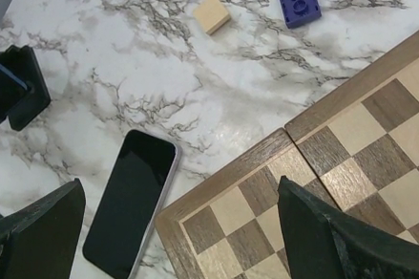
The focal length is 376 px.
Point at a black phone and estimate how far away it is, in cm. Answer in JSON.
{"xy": [130, 202], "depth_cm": 37.7}
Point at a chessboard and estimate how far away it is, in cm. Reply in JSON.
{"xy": [365, 130], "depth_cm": 27.8}
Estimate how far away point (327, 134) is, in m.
0.290
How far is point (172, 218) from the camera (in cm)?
33.5
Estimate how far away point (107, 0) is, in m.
0.487
